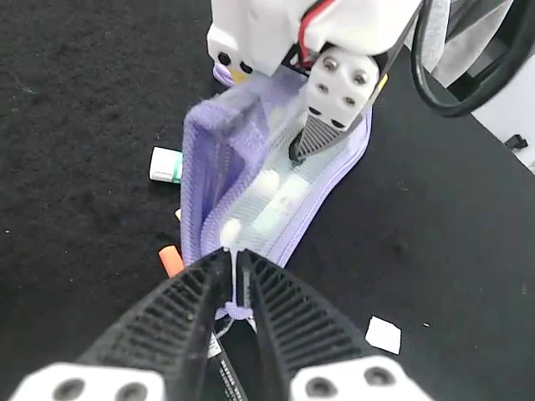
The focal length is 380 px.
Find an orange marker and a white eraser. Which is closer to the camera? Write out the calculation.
Orange marker: at (171, 261), depth: about 20.8 cm
White eraser: at (383, 336), depth: about 24.9 cm
Comparison: 20.8 < 24.9
Answer: orange marker
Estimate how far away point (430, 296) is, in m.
0.28
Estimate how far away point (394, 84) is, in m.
0.39
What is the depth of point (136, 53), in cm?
28.4
